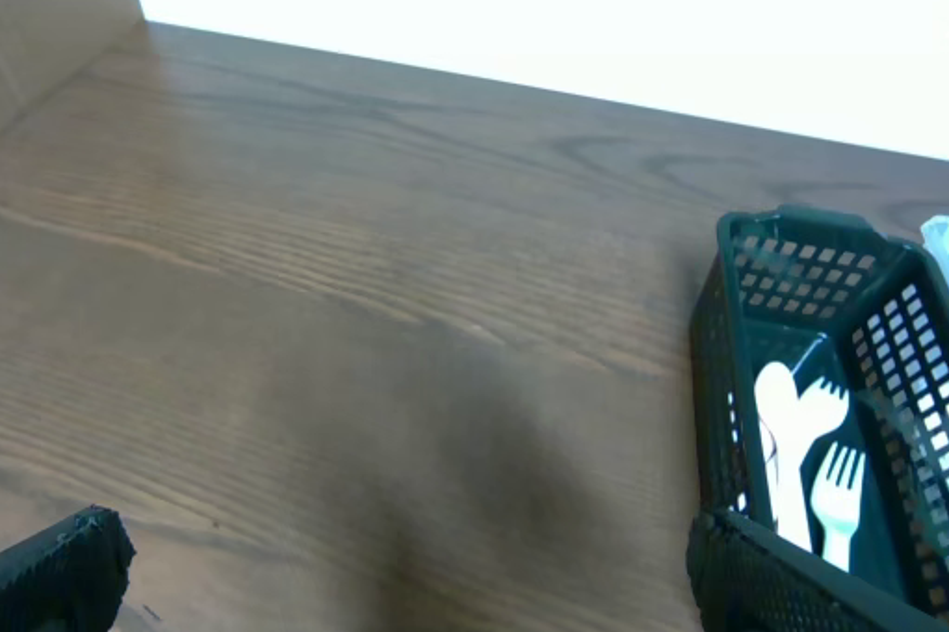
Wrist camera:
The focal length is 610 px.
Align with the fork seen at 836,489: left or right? right
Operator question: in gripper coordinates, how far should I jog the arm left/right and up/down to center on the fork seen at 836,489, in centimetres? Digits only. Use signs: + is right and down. (25.7, 16.8)
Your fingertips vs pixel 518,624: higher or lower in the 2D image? higher
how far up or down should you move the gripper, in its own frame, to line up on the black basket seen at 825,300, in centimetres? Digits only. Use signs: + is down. 9.2
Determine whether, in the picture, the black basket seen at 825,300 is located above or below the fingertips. above
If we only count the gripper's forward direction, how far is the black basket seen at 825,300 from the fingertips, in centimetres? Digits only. 31.0
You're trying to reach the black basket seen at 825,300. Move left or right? right
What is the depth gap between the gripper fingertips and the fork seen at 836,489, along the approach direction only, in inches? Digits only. 8.1
